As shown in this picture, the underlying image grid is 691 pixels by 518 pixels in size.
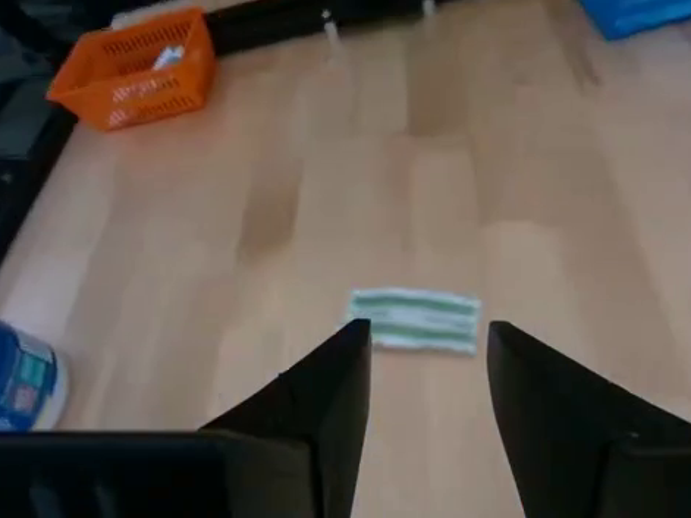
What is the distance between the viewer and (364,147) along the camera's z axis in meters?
0.41

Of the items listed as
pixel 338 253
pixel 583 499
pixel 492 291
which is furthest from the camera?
pixel 338 253

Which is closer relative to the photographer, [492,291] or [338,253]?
[492,291]

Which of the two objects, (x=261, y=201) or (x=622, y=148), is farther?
(x=261, y=201)

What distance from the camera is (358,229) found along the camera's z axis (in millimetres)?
356

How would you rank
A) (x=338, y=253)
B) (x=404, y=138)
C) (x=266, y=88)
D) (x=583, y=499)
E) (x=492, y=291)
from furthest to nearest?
(x=266, y=88) → (x=404, y=138) → (x=338, y=253) → (x=492, y=291) → (x=583, y=499)

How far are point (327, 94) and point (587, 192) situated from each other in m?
0.27

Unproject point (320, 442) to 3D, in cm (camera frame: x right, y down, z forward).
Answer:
(-0.3, 2.3, 6.0)

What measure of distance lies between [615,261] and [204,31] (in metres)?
0.48

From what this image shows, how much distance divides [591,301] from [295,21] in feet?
1.44

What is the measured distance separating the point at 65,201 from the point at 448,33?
41.6 centimetres

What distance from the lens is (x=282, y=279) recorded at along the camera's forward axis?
0.35 meters

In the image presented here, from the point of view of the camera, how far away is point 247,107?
49.5cm

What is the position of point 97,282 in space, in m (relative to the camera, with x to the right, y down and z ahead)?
(-0.203, 0.019, 0.409)

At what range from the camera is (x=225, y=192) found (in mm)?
426

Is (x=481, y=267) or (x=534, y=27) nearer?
(x=481, y=267)

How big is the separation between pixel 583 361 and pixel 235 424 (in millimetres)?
241

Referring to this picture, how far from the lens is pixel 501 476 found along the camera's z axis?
0.23 m

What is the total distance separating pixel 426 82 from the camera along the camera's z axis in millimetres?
433

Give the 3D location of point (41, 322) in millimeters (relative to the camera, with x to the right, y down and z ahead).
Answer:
(-244, 51, 402)

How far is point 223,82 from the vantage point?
535mm

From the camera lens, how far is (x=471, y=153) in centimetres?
36.6

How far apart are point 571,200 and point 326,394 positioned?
0.29m
